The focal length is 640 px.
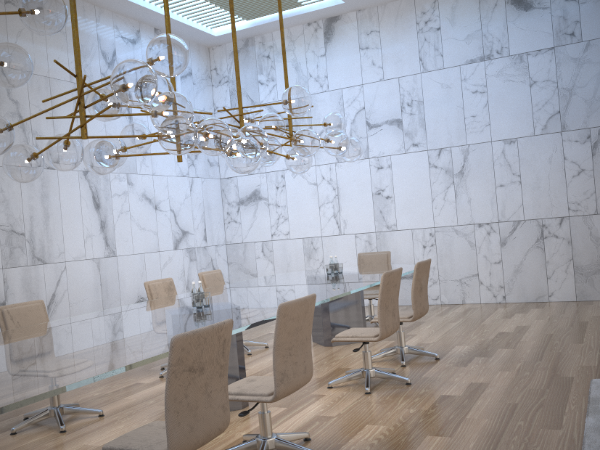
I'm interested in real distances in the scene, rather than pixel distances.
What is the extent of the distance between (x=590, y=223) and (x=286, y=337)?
23.4ft

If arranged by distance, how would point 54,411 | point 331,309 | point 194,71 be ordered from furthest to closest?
point 194,71, point 331,309, point 54,411

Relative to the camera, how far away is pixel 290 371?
383 centimetres

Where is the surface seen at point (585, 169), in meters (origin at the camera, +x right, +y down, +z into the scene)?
(4.14, -0.80, 9.45)

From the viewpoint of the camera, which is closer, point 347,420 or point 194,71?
point 347,420

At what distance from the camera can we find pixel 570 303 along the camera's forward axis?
30.9 feet

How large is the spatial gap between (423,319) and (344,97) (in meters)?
4.16

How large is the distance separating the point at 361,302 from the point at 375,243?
327 cm

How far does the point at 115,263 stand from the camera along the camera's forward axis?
947 cm

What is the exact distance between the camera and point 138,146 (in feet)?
17.5

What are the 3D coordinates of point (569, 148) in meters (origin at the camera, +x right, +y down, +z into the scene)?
(3.94, -1.12, 9.53)

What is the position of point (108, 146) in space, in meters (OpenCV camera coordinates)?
(-1.48, -0.61, 4.96)

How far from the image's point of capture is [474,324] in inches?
325

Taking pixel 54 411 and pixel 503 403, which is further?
pixel 54 411

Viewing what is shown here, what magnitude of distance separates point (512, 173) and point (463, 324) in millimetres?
2818

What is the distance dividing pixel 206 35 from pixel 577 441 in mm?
9531

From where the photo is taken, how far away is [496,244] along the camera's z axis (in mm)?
10022

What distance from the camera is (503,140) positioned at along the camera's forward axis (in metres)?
9.93

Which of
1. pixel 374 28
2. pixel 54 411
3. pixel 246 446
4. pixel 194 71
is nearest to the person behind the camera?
pixel 246 446

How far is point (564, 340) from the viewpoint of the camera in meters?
6.81

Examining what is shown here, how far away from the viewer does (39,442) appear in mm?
4728

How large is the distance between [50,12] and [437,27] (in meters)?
7.76

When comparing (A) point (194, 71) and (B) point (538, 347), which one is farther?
(A) point (194, 71)
